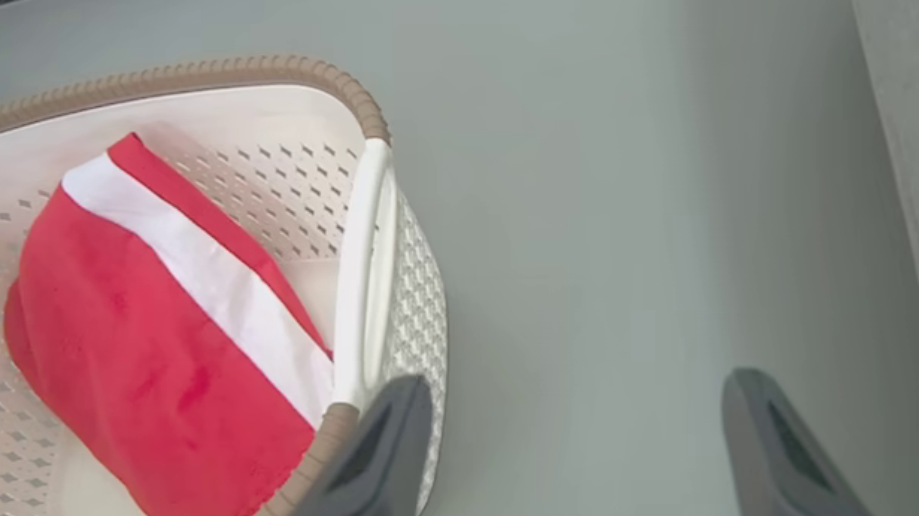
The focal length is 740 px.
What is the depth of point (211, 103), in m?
0.353
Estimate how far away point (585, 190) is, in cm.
46.1
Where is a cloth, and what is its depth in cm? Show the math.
Position in the image: (167, 348)
Edge pixels: (68, 427), (262, 249)
Apparent span = √((262 − 68)² + (427 − 249)²) = 263 px
True span ≈ 14.9 cm
Distance = focal length × true span / apparent span = 740 × 14.9 / 263 = 41.9 cm
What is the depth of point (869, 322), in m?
0.387
